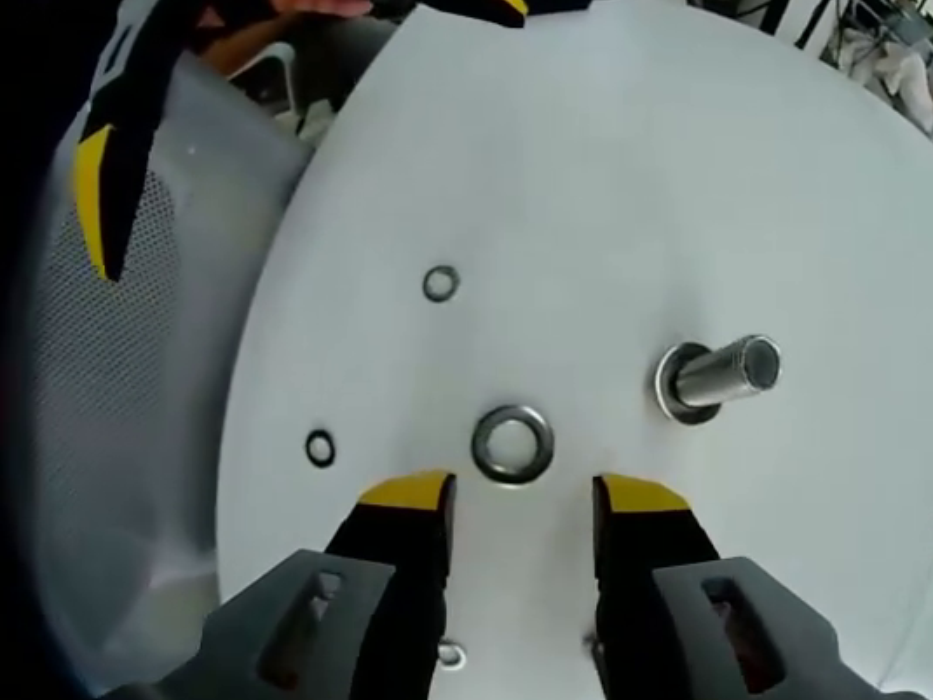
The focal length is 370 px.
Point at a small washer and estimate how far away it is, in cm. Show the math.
Location: (501, 473)
Opposite edges: (471, 445), (553, 445)
Span in pixels = 553 − 471 = 82 px
Actual span ≈ 3.5 cm
Depth = focal length × actual span / span in pixels = 370 × 3.5 / 82 = 15.8 cm
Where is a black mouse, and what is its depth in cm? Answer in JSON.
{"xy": [555, 0], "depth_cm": 23.7}
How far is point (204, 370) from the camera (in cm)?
16.2
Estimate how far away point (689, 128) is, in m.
0.198
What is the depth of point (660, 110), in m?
0.203
